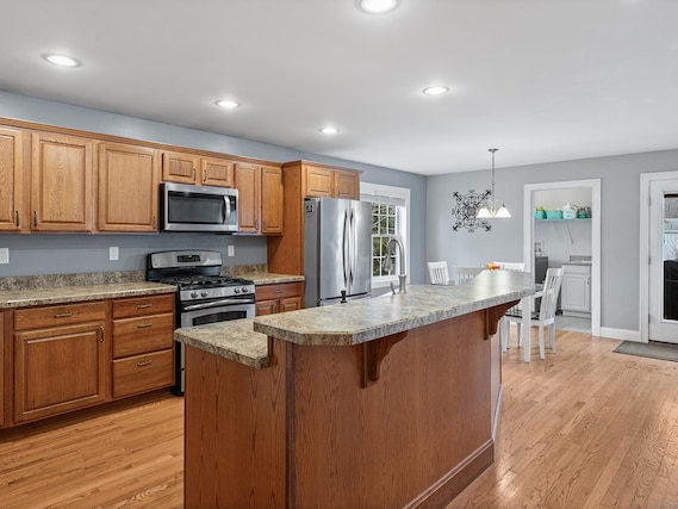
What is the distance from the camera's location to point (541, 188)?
20.4 feet

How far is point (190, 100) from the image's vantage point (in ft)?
11.4

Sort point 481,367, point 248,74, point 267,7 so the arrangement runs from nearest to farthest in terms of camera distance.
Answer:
1. point 267,7
2. point 481,367
3. point 248,74

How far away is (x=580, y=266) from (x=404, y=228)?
2.96m

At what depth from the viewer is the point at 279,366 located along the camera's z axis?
148cm

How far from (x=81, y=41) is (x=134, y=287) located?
176cm

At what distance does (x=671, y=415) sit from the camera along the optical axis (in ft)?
10.8

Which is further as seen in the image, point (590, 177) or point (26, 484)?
point (590, 177)

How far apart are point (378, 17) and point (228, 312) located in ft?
8.46

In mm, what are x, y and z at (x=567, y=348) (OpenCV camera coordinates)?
(2598, 1070, 5231)

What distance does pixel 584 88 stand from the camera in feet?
10.5

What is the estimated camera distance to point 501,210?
535 cm

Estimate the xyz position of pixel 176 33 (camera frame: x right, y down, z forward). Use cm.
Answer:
(-85, -116, 239)

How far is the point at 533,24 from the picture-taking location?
2.28 metres

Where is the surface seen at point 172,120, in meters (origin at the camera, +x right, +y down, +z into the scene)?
(-1.48, -1.18, 4.04)

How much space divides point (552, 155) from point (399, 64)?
365 centimetres

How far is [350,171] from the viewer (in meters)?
5.21

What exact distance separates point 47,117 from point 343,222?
8.86ft

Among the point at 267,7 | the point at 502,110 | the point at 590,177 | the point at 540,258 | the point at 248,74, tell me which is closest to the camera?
the point at 267,7

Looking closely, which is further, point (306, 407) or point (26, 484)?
point (26, 484)

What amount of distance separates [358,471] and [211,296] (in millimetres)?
2344

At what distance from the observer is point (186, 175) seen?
3.98 metres

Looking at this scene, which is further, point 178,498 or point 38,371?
point 38,371
